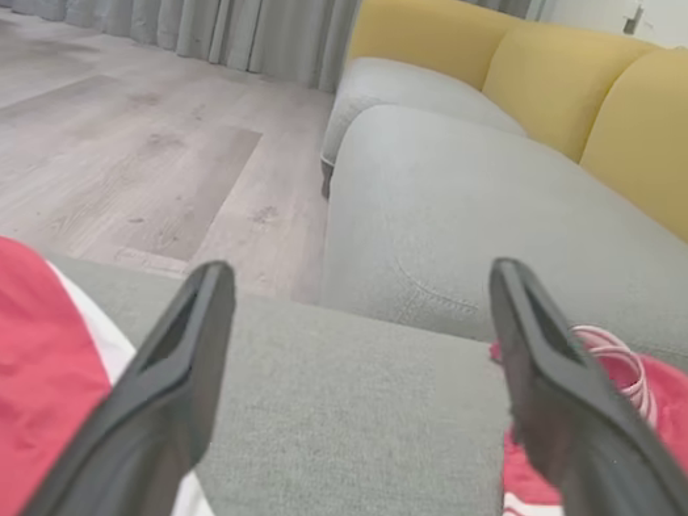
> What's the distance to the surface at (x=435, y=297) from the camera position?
64.8 cm
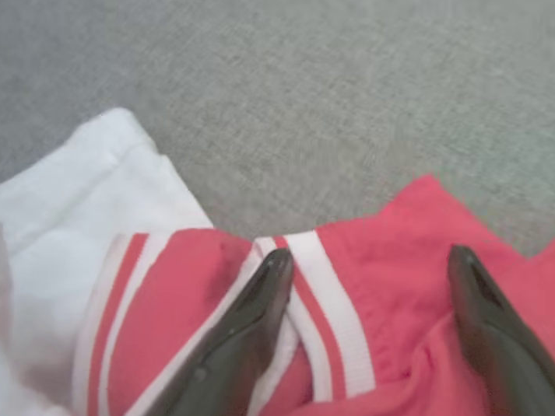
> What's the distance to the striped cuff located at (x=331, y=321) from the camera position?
9.7 cm
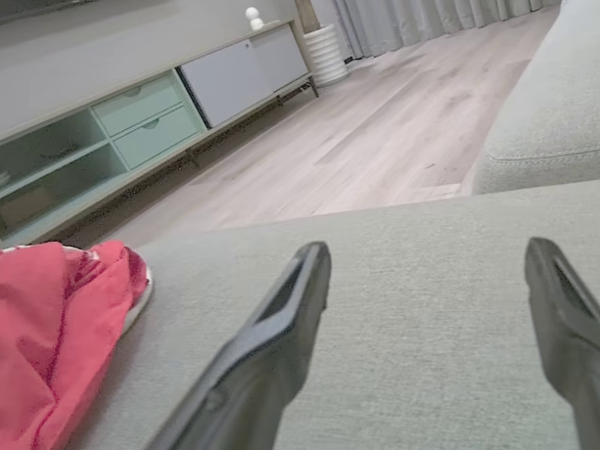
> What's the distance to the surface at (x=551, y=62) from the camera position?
64.9 cm
